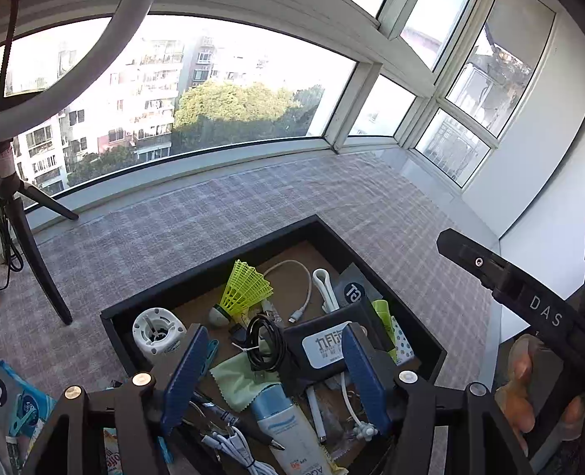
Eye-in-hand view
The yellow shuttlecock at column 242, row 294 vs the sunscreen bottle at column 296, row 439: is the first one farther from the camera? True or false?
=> True
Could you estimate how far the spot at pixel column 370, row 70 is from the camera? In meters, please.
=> 0.611
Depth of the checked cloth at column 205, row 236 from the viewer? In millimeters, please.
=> 381
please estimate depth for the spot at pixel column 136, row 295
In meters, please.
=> 0.229
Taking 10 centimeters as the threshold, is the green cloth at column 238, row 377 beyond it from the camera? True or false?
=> True
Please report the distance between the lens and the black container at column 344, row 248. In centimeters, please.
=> 40.6
